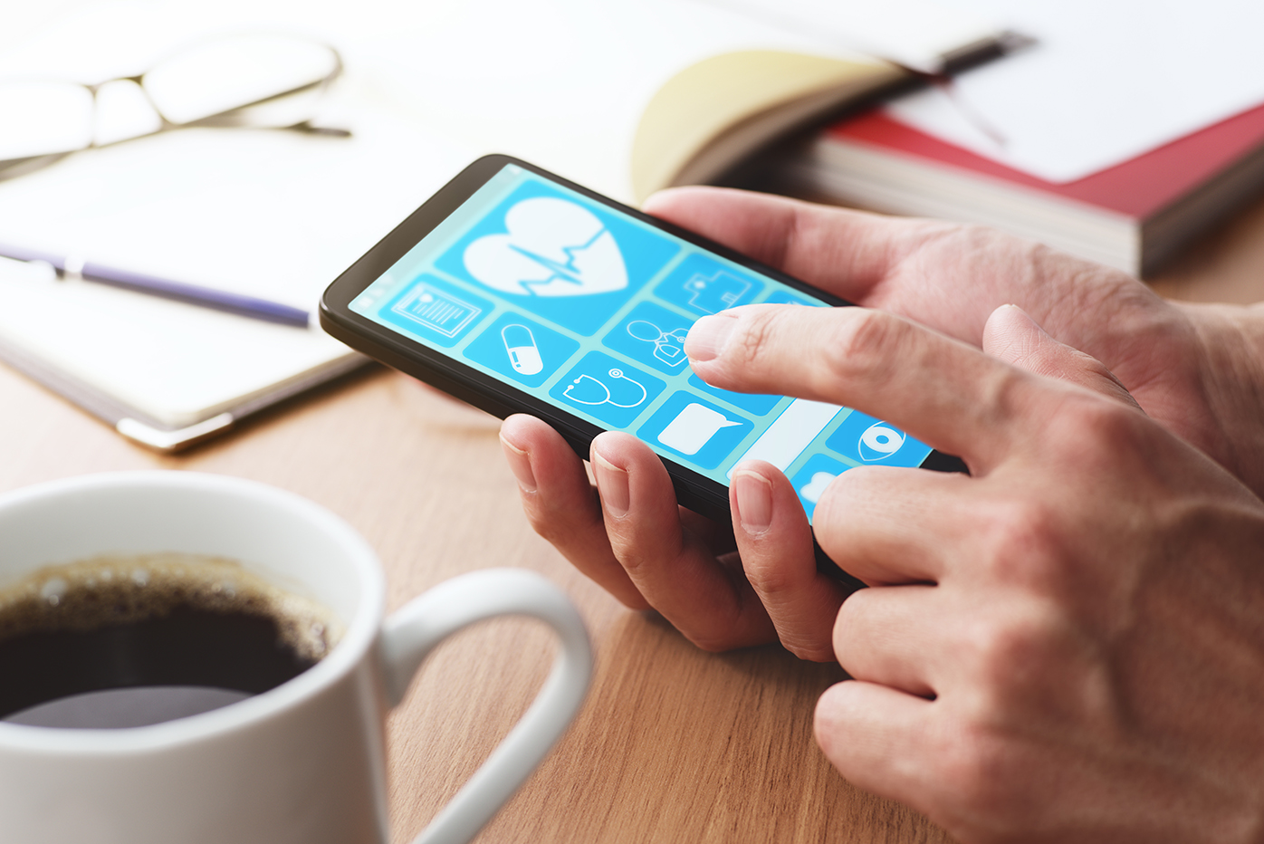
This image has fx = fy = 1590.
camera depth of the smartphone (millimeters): 320
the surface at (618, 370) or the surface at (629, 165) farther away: surface at (629, 165)
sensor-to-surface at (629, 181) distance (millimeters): 405
